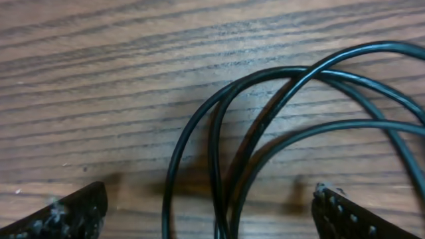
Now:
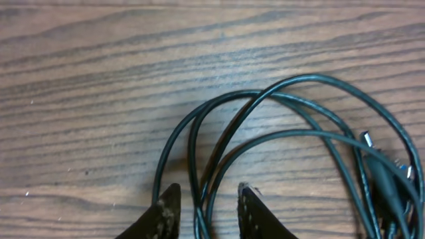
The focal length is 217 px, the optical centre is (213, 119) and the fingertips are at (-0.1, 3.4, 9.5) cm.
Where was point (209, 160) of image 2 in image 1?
[235, 157]
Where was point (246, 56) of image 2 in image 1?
[284, 22]
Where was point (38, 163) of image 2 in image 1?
[29, 156]
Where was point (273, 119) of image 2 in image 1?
[319, 106]
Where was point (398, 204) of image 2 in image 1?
out of view
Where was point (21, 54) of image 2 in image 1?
[8, 24]
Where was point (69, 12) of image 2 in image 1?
out of view
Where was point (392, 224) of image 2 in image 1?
out of view
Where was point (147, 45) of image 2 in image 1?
[157, 10]
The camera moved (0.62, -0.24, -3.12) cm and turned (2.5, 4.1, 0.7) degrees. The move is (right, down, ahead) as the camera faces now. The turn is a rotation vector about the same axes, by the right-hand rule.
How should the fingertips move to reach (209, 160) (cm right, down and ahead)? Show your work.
Match in image 1: (235, 157)
Lens distortion: small
Without the rotation = (235, 157) rotated by (-2.5, -4.1, -0.7) degrees = (220, 166)
Parallax in x = 220 − 209 = 11 px
Pixels from centre = 220 − 213 = 7 px
Depth = (focal length × move right − pixels from centre × move ahead) ÷ parallax = (217 × 0.62 − 7 × (-3.12)) ÷ 11 = (134.54 − (-21.84)) ÷ 11 = 156.38 ÷ 11 = 14.2 cm
Right of the camera = (x − centre x) × depth ÷ focal length = (209 − 213) × 14.2 ÷ 217 = -0.3 cm
Down from the camera = (y − centre y) × depth ÷ focal length = (160 − 119) × 14.2 ÷ 217 = 2.7 cm
From the fingertips = (right, down, depth) − fingertips = (-0.3, 2.7, 14.2) − (-0.1, 3.4, 9.5) = (-0.2, -0.7, 4.7) cm
Is that point where the fingertips would close? no
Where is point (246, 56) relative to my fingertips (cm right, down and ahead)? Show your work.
Match in image 1: (284, 22)
Lens distortion: small
Without the rotation = (284, 22) rotated by (-2.5, -4.1, -0.7) degrees = (265, 34)
Parallax in y = 34 − 56 = -22 px
Pixels from centre = 34 − 119 = -85 px
Depth = (focal length × move down − pixels from centre × move ahead) ÷ parallax = (217 × (-0.24) − (-85) × (-3.12)) ÷ (-22) = (-52.08 − 265.2) ÷ (-22) = -317.28 ÷ (-22) = 14.4 cm
Right of the camera = (x − centre x) × depth ÷ focal length = (246 − 213) × 14.4 ÷ 217 = 2.2 cm
Down from the camera = (y − centre y) × depth ÷ focal length = (56 − 119) × 14.4 ÷ 217 = -4.2 cm
From the fingertips = (right, down, depth) − fingertips = (2.2, -4.2, 14.4) − (-0.1, 3.4, 9.5) = (2.3, -7.6, 4.9) cm
Is that point where the fingertips would close? no
